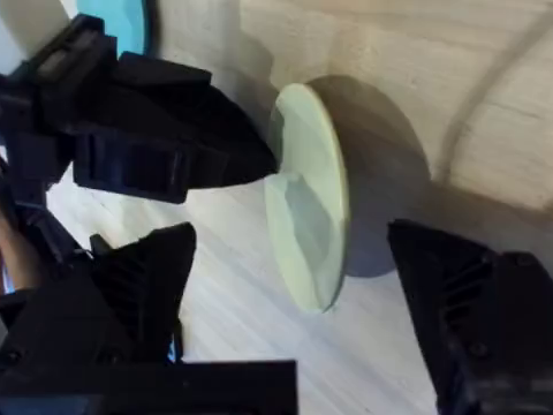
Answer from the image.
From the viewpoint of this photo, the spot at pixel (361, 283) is 24.3 cm away.
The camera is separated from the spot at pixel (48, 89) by 17.5 cm.
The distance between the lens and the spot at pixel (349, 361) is 27.4 cm.
